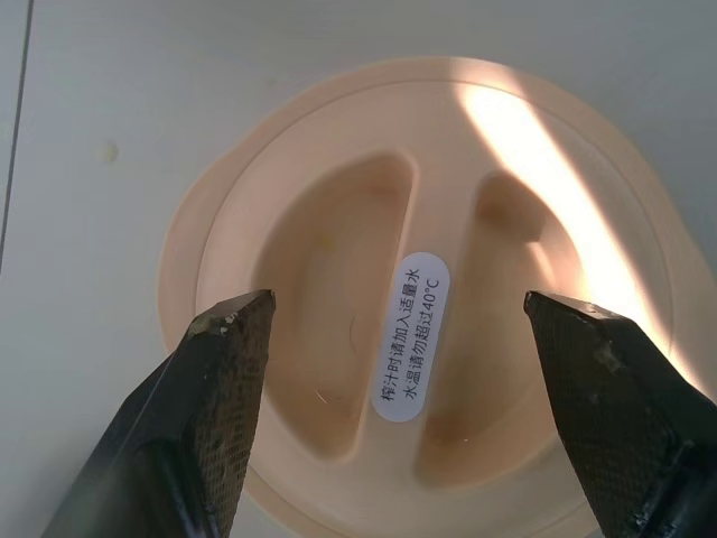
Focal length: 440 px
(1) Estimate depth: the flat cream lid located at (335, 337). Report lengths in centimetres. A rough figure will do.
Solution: ~13 cm
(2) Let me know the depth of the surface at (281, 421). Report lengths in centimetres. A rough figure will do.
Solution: ~11 cm
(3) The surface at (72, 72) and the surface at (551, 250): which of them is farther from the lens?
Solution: the surface at (72, 72)
